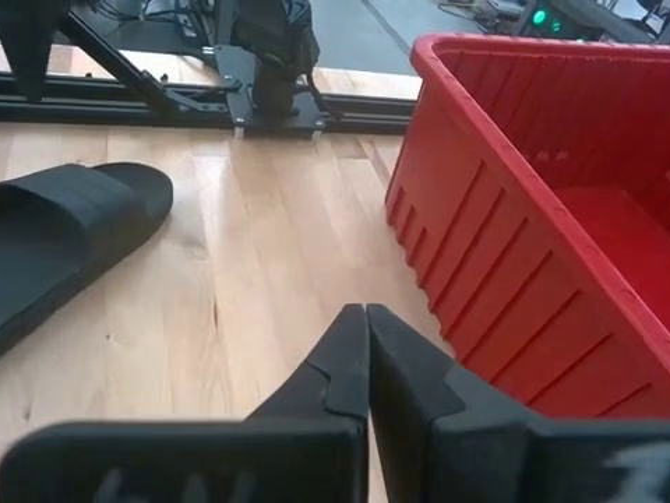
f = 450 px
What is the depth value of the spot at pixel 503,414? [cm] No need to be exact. 6 cm.
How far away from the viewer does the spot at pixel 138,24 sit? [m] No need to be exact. 2.02 m.
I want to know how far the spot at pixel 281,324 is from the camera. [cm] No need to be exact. 42 cm.
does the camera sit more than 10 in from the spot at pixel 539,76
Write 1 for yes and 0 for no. 1
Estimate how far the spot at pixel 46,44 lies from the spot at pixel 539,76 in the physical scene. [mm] 464 mm.
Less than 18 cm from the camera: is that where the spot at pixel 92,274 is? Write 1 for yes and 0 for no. 0
